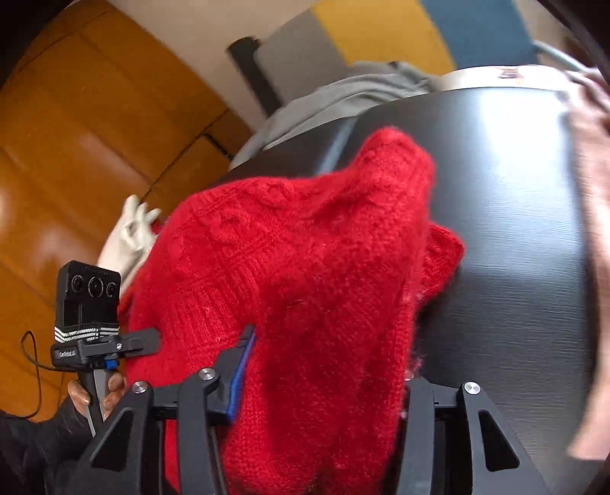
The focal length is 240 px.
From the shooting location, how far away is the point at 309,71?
70.7 centimetres

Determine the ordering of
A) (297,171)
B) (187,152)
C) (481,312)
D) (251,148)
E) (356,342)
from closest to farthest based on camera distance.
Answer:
(356,342), (481,312), (297,171), (251,148), (187,152)

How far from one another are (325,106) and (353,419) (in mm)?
773

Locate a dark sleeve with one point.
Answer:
[34, 446]

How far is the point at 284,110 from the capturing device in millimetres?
769

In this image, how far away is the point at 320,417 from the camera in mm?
73

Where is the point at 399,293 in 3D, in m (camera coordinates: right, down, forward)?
(0.032, 0.009, 0.075)

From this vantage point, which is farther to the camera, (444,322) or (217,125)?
(217,125)

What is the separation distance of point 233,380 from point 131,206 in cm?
60.9

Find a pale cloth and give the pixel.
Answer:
(590, 190)

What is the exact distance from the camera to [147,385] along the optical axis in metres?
0.065

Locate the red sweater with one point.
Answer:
(305, 266)

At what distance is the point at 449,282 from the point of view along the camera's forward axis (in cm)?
12.4

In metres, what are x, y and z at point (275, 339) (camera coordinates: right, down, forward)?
(-0.011, 0.029, 0.090)

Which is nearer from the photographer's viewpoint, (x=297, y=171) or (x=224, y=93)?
(x=297, y=171)

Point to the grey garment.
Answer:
[343,95]

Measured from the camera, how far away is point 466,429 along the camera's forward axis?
1.87 inches

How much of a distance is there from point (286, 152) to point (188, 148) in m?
0.956

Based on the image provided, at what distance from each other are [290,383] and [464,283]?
4.45 inches

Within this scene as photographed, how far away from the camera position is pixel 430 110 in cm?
23.1

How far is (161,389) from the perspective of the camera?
6.9 cm
